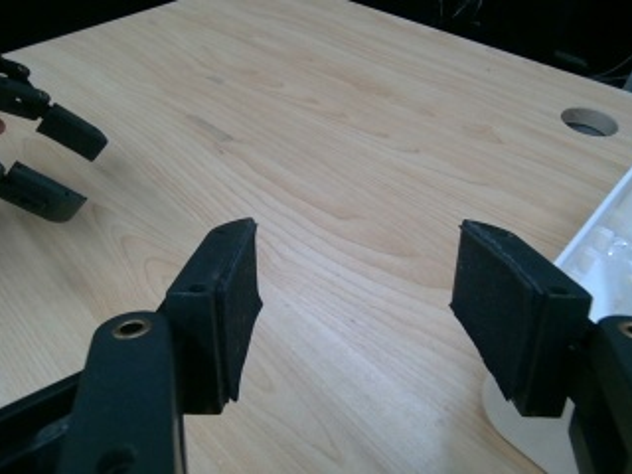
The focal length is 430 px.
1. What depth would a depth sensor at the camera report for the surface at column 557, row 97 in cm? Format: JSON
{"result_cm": 42.3}
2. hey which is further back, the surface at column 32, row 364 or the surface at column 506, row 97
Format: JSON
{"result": "surface at column 506, row 97"}
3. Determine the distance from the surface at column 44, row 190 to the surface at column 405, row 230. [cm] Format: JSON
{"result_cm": 22.4}
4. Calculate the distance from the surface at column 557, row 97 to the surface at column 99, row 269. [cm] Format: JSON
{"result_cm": 43.8}
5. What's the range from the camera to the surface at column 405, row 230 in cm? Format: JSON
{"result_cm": 30.0}
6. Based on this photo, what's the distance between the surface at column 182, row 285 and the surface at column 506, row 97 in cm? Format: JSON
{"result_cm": 43.2}
